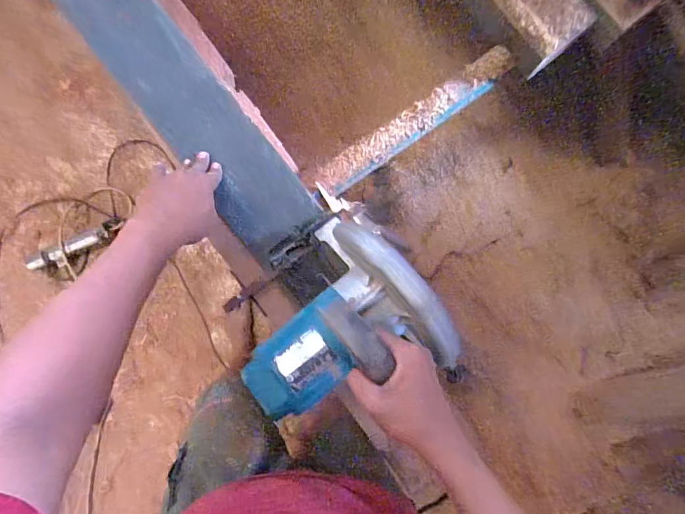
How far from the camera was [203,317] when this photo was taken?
1.387m

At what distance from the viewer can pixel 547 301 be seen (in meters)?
0.972

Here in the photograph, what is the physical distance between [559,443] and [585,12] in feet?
2.843

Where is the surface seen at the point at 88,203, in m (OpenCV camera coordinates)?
(-0.835, -0.176, 1.399)

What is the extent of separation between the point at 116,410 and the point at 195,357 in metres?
0.326

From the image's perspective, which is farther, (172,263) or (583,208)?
(172,263)

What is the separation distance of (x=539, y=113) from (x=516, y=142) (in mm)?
80

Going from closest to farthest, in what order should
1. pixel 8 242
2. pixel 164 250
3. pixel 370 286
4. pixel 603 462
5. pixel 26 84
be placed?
1. pixel 164 250
2. pixel 370 286
3. pixel 603 462
4. pixel 8 242
5. pixel 26 84

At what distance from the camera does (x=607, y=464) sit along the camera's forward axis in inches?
36.59

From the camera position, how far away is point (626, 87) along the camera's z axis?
0.869 metres

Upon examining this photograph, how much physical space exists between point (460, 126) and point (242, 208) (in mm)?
657

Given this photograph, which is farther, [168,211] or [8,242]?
[8,242]

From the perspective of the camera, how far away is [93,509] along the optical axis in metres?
1.379

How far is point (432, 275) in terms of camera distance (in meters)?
1.005

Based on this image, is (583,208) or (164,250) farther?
(583,208)

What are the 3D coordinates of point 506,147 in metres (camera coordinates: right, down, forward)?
(0.400, -0.268, 1.040)

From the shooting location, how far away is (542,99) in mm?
973

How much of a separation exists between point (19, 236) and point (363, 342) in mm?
1488

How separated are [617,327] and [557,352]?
133 millimetres

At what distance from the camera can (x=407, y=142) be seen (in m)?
0.782

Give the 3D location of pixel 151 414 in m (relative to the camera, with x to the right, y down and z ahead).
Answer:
(-0.643, 0.530, 1.432)

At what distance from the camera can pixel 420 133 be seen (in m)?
0.784

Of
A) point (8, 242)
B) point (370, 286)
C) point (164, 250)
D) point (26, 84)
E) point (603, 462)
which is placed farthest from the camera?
point (26, 84)
